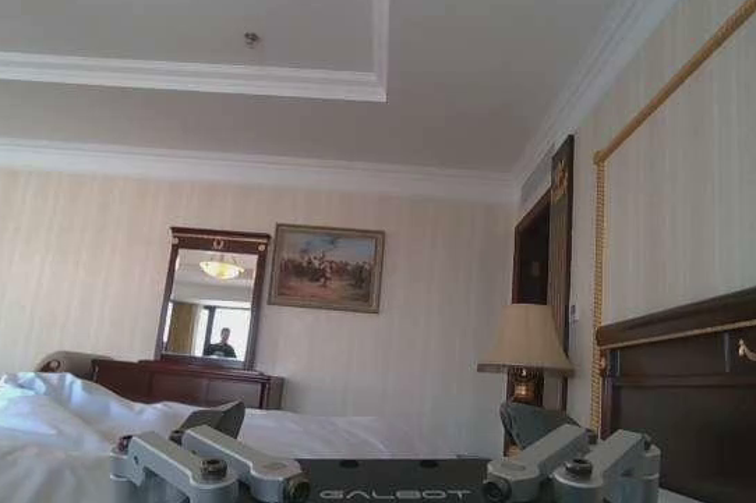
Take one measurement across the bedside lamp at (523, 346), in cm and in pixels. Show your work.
Real size ≈ 31.7 cm
Endpoints: (498, 327), (555, 371)
Apparent size = √((555 − 498)² + (371 − 327)²) = 72 px
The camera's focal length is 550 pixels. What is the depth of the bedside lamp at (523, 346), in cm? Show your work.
Depth = focal length × real size / apparent size = 550 × 31.7 / 72 = 242.2 cm
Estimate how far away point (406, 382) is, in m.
3.76
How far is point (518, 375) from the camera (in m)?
2.50
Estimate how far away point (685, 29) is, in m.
1.75
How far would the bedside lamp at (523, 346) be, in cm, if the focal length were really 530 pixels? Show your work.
Depth = focal length × real size / apparent size = 530 × 31.7 / 72 = 233.3 cm
